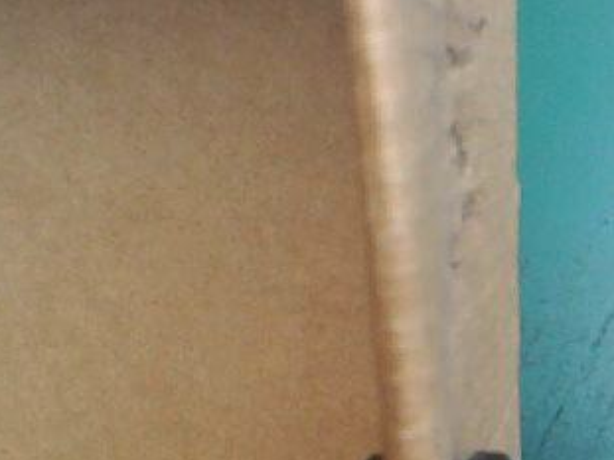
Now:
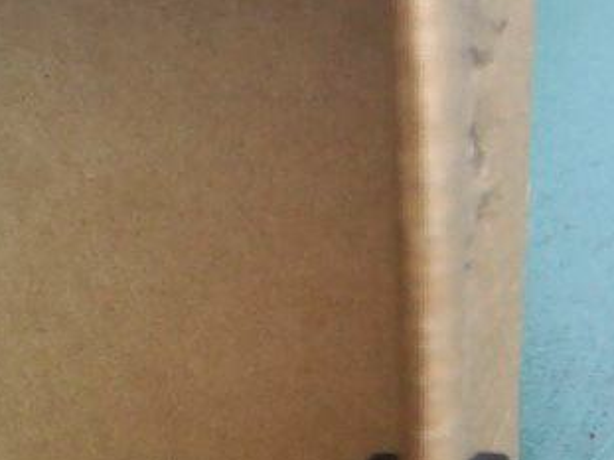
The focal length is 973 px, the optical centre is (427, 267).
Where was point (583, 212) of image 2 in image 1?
out of view
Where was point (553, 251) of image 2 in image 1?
out of view
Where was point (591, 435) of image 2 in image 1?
out of view
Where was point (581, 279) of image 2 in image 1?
out of view
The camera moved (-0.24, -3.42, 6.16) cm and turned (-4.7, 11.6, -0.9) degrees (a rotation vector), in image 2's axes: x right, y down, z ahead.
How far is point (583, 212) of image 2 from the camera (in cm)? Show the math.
Match in image 1: out of view, so can't triangulate
Depth by eye ≈ 38.7 cm
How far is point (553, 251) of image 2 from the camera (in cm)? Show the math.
Match in image 1: out of view, so can't triangulate
Depth by eye ≈ 38.3 cm
